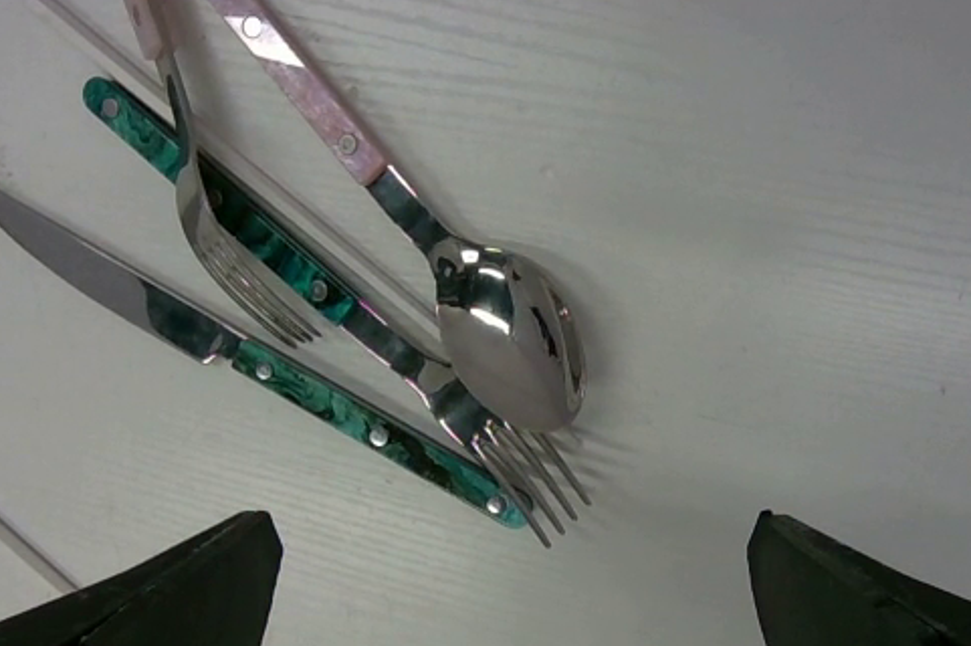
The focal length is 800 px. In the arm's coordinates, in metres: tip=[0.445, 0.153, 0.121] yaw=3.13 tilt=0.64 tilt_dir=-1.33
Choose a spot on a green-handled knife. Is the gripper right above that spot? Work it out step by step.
Green-handled knife: at (95, 271)
Spot straight below the gripper: (570, 417)
Gap right in the image ≈ -0.171 m
Gap up in the image ≈ 0.042 m
Image right, in the arm's axes = (cos(yaw), sin(yaw)) = (cos(3.13), sin(3.13)) = (-1.000, 0.012)
Image up, in the arm's axes = (-sin(yaw), cos(yaw)) = (-0.012, -1.000)
Move = gap right × image right + gap up × image up = -0.171 × (-1.000, 0.012) + 0.042 × (-0.012, -1.000) = (0.170, -0.044) m
Goal = tip + move = (0.445, 0.153) + (0.170, -0.044) = (0.615, 0.109) m
Length of the move = √(0.170² + (-0.044)²) = 0.176 m
Lined up (within 0.02 m)? 0.176 ≥ 0.02, so no
